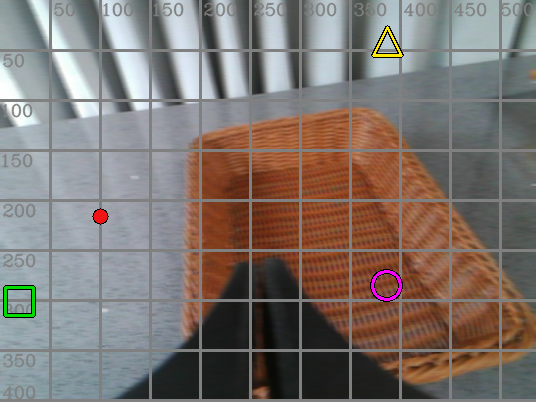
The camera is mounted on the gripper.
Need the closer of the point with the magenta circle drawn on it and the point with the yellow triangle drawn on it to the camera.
point with the magenta circle drawn on it
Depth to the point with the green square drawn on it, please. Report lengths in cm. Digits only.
42.0
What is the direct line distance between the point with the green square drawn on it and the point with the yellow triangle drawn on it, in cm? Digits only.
63.1
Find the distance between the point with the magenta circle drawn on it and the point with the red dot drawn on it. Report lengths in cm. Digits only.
34.5
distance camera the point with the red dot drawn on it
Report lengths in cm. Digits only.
50.9
